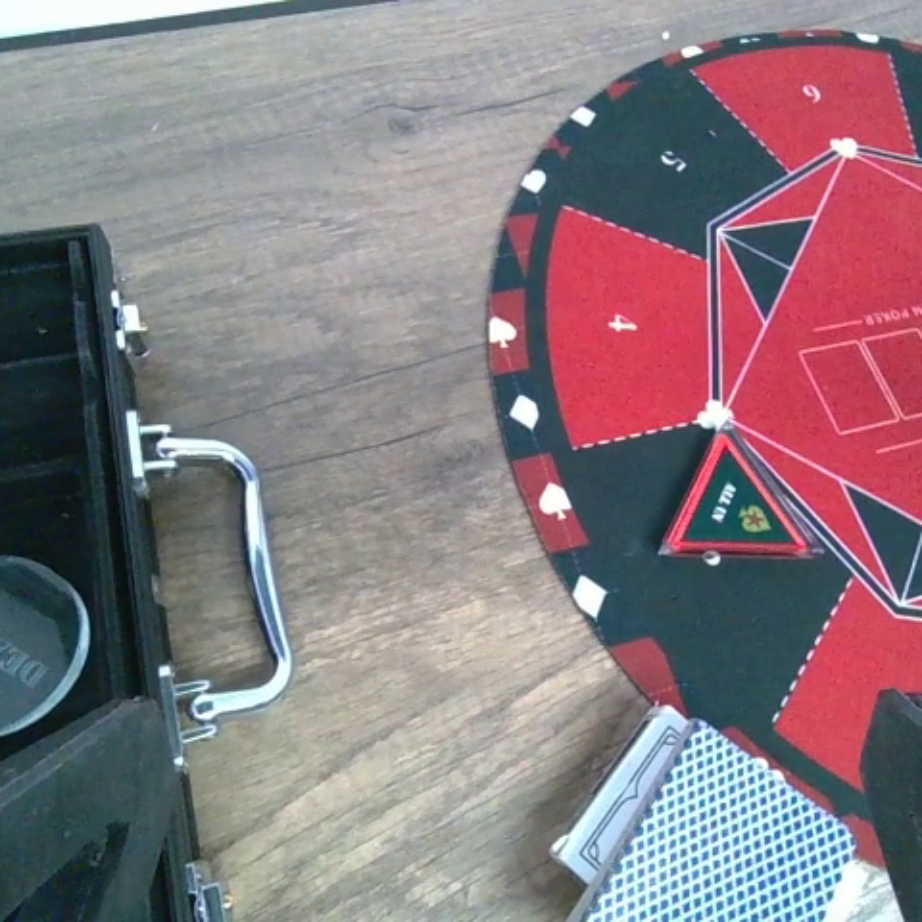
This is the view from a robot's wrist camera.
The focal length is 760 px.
Turned upside down, would this picture show the metal handle @ <264, 579> on the gripper's right?
=> yes
Which image direction, left or right, takes a centred tool toward the metal handle @ <264, 579>?
=> left
